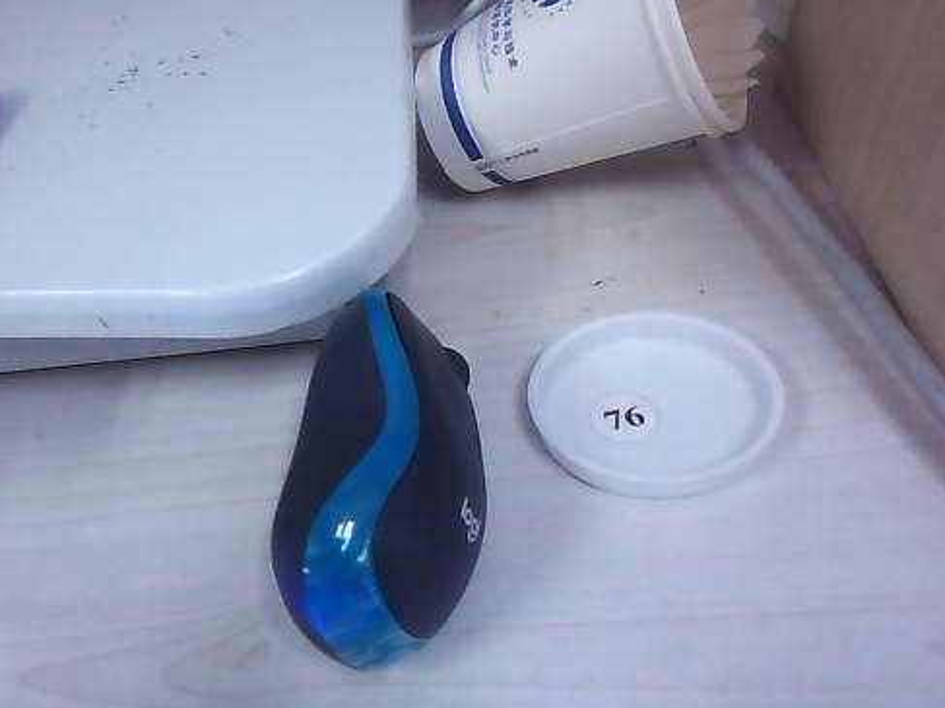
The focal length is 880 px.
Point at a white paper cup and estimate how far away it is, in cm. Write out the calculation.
Pixel: (573, 76)
Edges: (418, 103), (688, 39)
Span in pixels = sqrt((688 - 418)**2 + (103 - 39)**2) = 277 px
Actual span ~ 8.7 cm
Depth = focal length * actual span / span in pixels = 880 * 8.7 / 277 = 27.6 cm
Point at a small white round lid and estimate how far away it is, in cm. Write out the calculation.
Pixel: (658, 402)
Edges: (526, 404), (788, 404)
Span in pixels = 788 - 526 = 262 px
Actual span ~ 7.0 cm
Depth = focal length * actual span / span in pixels = 880 * 7.0 / 262 = 23.5 cm
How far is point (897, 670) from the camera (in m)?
0.195
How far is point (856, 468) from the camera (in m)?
0.230
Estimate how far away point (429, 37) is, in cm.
32.9
